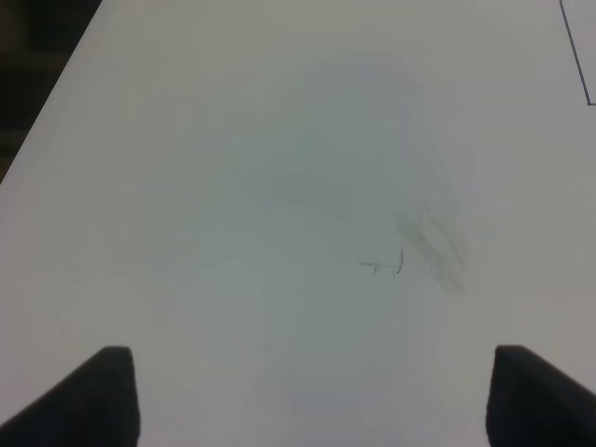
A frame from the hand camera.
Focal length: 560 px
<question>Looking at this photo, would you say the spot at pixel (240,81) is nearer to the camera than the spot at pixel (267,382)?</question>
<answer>No.</answer>
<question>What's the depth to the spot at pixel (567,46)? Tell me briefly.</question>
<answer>Looks like 510 millimetres.</answer>
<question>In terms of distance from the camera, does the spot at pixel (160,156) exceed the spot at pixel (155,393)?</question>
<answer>Yes.</answer>
